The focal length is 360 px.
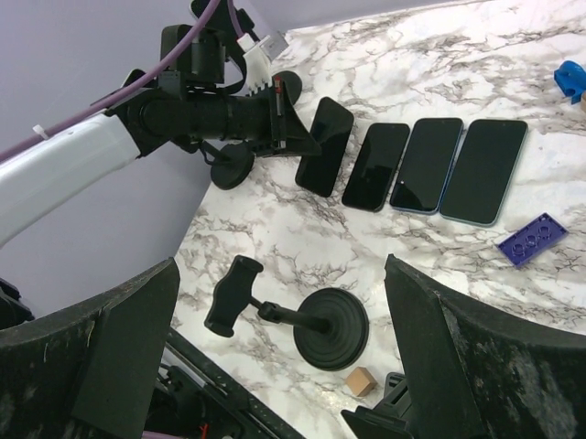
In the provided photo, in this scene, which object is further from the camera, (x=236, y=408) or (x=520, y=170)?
(x=236, y=408)

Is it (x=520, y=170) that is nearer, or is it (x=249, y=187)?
(x=520, y=170)

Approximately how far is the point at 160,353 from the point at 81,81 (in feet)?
2.099

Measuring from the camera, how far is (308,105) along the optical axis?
27.78 inches

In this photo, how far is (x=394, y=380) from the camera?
0.417m

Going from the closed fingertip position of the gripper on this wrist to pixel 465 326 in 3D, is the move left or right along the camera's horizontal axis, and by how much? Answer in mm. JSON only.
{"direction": "right", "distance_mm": 44}

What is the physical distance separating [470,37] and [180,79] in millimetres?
449

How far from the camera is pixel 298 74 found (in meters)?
0.759

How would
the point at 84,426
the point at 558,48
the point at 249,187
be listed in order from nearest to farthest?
1. the point at 84,426
2. the point at 558,48
3. the point at 249,187

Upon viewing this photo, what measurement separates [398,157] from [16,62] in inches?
23.45

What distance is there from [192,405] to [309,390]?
0.200 meters

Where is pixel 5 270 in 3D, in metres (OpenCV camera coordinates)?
(-0.479, 0.081, 0.586)

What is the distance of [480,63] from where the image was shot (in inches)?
20.72

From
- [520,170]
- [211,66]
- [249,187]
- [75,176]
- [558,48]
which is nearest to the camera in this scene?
[75,176]

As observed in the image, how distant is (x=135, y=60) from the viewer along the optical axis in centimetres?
66.2

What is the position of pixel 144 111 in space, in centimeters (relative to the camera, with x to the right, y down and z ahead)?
(-15.3, -11.2, 36.2)

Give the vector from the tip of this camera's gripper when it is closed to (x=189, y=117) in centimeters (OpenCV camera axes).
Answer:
(-11.3, -13.6, 25.1)

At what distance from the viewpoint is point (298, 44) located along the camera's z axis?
0.798 m

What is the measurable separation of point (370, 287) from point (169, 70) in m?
0.367

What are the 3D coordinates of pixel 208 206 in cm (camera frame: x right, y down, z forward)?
(-18.5, -3.2, 76.4)

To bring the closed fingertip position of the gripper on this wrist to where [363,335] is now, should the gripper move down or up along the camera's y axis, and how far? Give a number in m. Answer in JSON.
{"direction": "down", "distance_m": 0.128}

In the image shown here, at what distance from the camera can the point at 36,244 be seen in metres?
0.611

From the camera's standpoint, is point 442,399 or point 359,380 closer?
point 442,399

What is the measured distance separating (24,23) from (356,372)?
690mm

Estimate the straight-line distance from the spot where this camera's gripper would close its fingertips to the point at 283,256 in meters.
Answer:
0.454

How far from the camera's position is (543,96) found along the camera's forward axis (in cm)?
45.8

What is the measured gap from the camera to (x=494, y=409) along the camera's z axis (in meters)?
0.068
